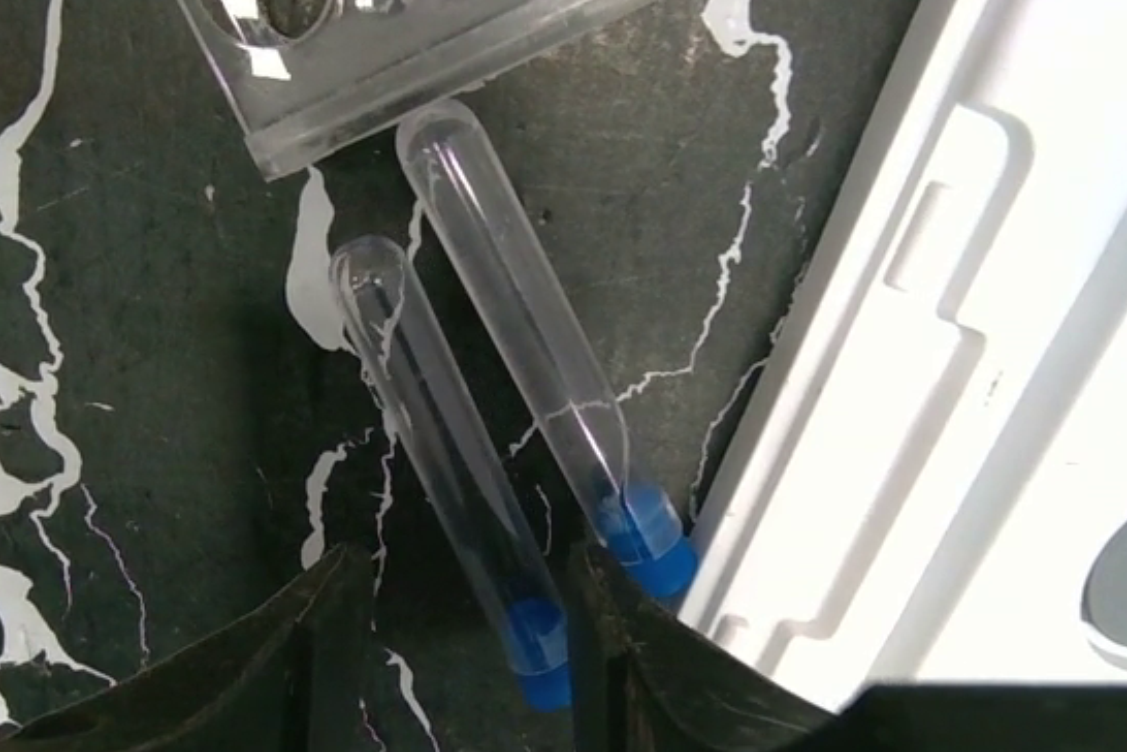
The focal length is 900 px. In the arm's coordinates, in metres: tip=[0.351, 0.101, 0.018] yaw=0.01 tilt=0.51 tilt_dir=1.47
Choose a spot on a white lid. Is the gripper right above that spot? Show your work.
White lid: pixel (1090, 343)
Spot straight below the gripper: (463, 556)
Offset right in the picture ≈ 0.094 m
Offset up in the picture ≈ 0.038 m
Picture right, in the arm's axes = (cos(yaw), sin(yaw)) = (cos(0.01), sin(0.01)) = (1.000, 0.010)
Picture up, in the arm's axes = (-sin(yaw), cos(yaw)) = (-0.010, 1.000)
Move = offset right × picture right + offset up × picture up = 0.094 × (1.000, 0.010) + 0.038 × (-0.010, 1.000) = (0.094, 0.039) m
Goal = tip + move = (0.351, 0.101) + (0.094, 0.039) = (0.445, 0.140) m
Length of the move = √(0.094² + 0.039²) = 0.102 m
Lined up (within 0.02 m)? 0.102 ≥ 0.02, so no
